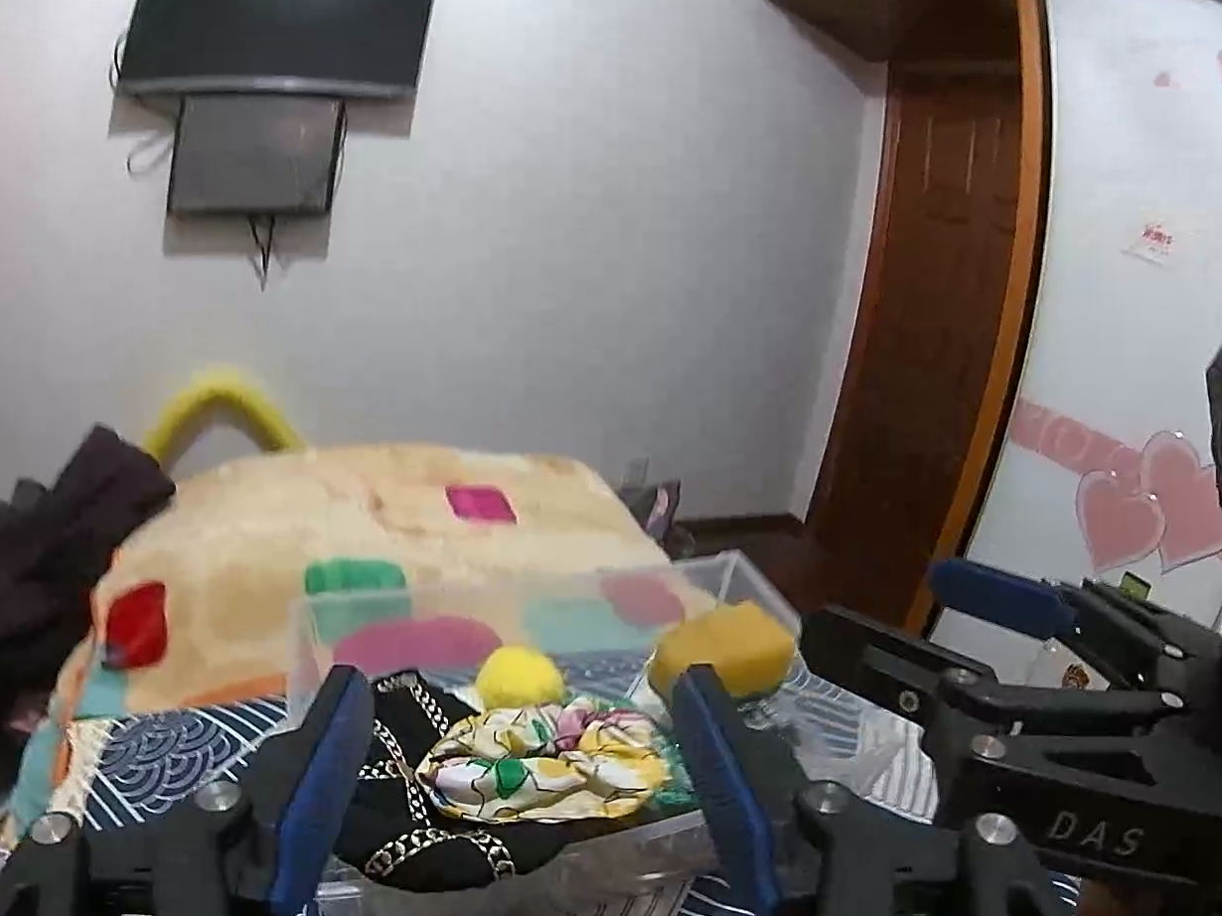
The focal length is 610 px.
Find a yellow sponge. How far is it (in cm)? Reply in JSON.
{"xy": [723, 642], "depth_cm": 26.2}
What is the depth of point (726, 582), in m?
0.36
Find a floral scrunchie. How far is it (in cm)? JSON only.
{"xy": [554, 766], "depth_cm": 18.7}
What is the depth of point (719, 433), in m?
2.08
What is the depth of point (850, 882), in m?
0.06
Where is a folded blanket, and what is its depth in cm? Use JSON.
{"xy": [376, 526], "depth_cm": 69.3}
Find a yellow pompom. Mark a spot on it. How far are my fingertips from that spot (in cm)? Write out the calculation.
Where the fingertips would meet: at (523, 682), depth ~ 13.1 cm
Yellow pompom: at (520, 677), depth ~ 30.5 cm
Forward = object depth - fingertip depth = 30.5 - 13.1 = 17.4 cm
Right of the fingertips ~ -0.2 cm
Down from the fingertips ~ 4.4 cm
Total distance = sqrt(forward**2 + right**2 + down**2) = sqrt(17.4**2 + (-0.2)**2 + 4.4**2) = 17.9 cm
